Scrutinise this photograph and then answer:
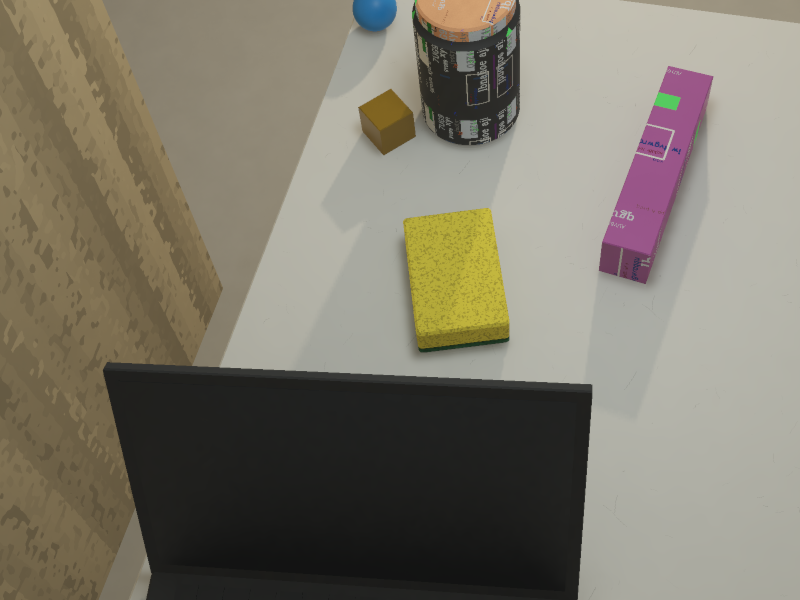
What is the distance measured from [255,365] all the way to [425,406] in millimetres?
253

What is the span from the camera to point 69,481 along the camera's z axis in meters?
1.461

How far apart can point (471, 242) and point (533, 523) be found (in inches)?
10.35

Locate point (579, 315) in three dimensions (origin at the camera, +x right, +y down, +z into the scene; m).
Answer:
(0.144, 0.012, 0.923)

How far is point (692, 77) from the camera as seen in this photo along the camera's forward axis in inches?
38.66

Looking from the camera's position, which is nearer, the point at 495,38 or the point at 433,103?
the point at 495,38

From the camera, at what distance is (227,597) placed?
2.678 feet

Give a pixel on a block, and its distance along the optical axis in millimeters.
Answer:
(387, 121), 997 millimeters

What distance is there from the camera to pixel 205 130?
2.036m

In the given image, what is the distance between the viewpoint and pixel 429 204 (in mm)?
991

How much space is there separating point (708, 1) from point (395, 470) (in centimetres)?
159.8

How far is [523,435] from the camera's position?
71.3 centimetres

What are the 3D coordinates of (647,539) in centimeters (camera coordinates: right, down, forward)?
(17.7, 17.2, 82.5)

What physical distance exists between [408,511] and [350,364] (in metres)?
0.184

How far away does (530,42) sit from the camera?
107.6 cm

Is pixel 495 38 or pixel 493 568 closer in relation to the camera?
pixel 493 568

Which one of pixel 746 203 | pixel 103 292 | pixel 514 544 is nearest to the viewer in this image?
pixel 514 544

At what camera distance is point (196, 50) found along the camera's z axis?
213.7cm
